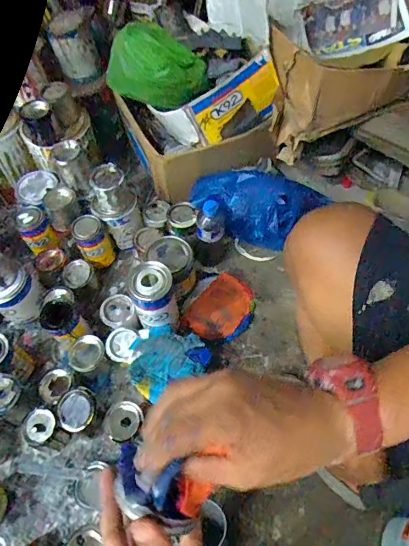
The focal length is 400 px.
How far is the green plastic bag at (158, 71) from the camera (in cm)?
91.0
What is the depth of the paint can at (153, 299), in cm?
80.2
